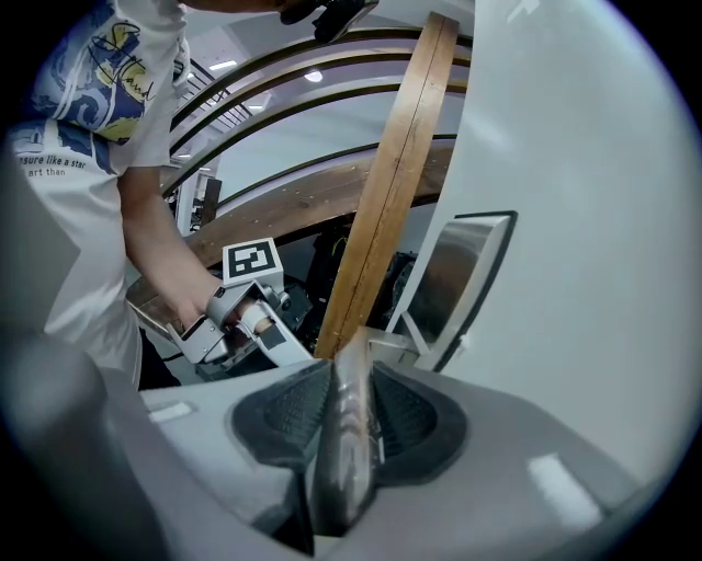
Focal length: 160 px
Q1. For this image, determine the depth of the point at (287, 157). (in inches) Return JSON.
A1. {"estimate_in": 62.0}

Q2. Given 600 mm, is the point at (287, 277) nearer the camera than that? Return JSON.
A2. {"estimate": false}

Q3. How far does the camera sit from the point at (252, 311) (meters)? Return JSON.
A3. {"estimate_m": 0.154}

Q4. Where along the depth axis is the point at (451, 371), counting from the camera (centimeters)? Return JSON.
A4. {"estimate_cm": 8.7}

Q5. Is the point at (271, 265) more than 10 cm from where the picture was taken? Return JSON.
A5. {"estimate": true}

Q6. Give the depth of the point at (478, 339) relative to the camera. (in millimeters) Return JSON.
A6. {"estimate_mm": 74}

